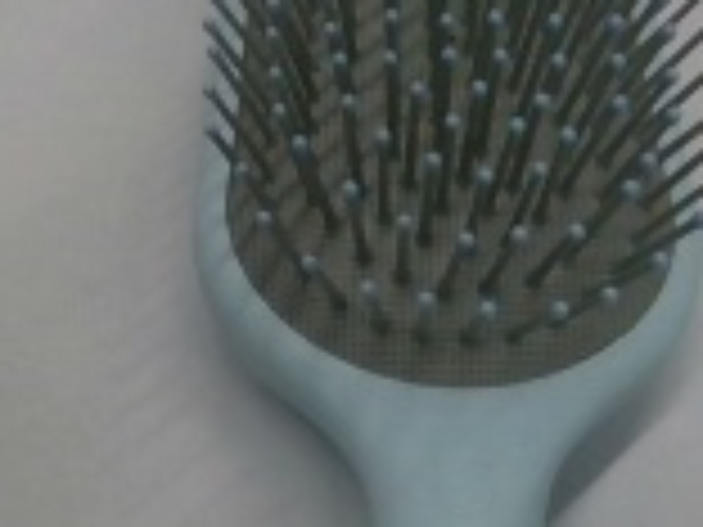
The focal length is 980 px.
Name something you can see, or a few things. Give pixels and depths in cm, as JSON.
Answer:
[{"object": "hairbrush", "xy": [457, 479], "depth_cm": 11.4}]

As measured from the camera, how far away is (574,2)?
0.131m

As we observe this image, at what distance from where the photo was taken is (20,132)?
16.7 centimetres

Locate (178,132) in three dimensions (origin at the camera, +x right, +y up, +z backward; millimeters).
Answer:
(-30, 22, -167)

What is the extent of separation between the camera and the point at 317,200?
113 mm

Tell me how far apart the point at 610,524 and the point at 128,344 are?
2.86 inches

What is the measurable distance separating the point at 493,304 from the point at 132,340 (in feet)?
0.200

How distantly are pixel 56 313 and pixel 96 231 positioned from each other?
0.052ft

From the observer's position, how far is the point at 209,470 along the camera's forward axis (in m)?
0.132

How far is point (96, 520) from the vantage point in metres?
0.128

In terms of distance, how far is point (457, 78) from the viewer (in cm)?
12.1

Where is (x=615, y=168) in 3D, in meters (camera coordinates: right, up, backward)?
(0.031, 0.011, -0.118)

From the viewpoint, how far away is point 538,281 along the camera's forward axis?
11.0 cm

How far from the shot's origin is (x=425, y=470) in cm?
11.4
